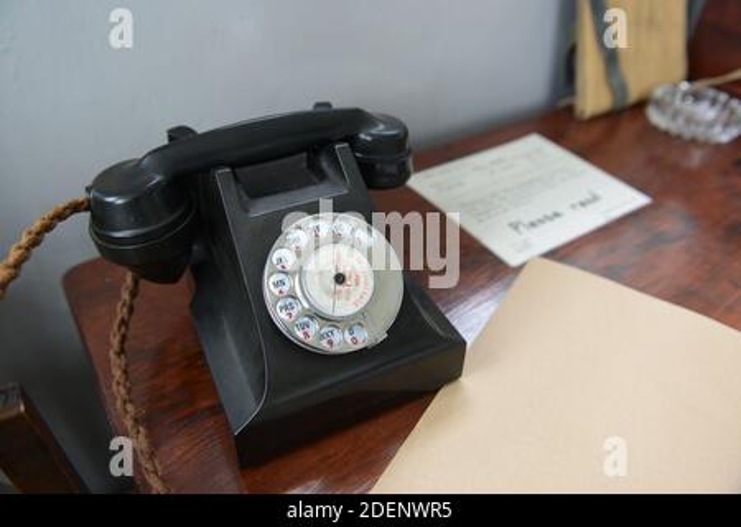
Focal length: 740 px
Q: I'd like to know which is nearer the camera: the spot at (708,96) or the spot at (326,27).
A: spot at (326,27)
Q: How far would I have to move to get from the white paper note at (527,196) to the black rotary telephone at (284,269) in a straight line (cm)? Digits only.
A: 32.1
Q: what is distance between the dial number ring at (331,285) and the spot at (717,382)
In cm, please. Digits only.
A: 27.4
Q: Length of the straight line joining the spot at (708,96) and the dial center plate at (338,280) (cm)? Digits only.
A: 57.2
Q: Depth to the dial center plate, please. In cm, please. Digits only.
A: 45.0
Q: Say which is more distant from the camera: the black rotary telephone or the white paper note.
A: white paper note
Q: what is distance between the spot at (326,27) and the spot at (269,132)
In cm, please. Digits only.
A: 19.7
